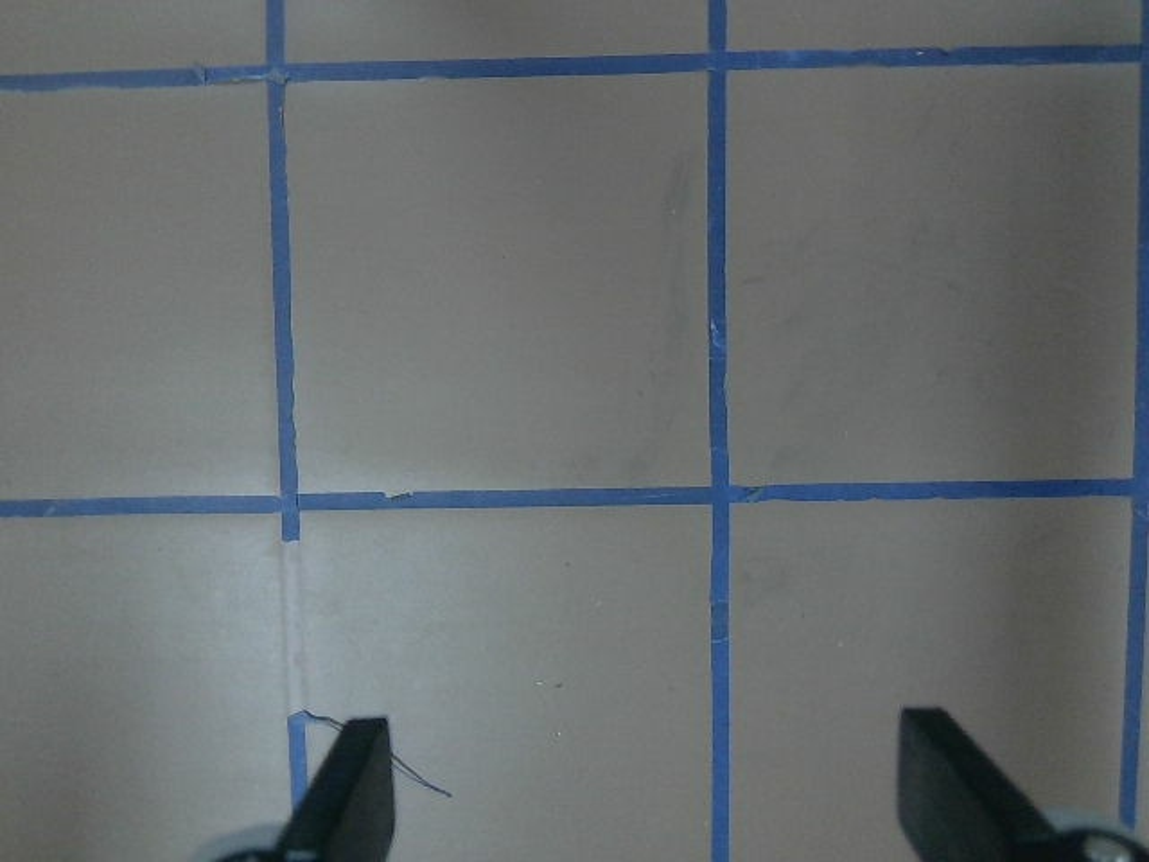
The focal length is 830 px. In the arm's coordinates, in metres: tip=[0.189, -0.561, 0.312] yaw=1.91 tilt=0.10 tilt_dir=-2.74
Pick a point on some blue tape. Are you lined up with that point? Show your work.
Blue tape: pixel (1031, 489)
Spot straight below the gripper: (608, 532)
Error right in the picture: about 0.239 m
Error up in the picture: about 0.019 m
Picture right, in the arm's axes = (cos(yaw), sin(yaw)) = (cos(1.91), sin(1.91)) = (-0.333, 0.943)
Picture up, in the arm's axes = (-sin(yaw), cos(yaw)) = (-0.943, -0.333)
Move = error right * picture right + error up * picture up = 0.239 * (-0.333, 0.943) + 0.019 * (-0.943, -0.333) = (-0.098, 0.219) m
New position = tip + move = (0.189, -0.561) + (-0.098, 0.219) = (0.091, -0.342) m
Distance to move = sqrt((-0.098)^2 + 0.219^2) = 0.240 m
Lined up (within 0.02 m)? 0.240 >= 0.02, so no
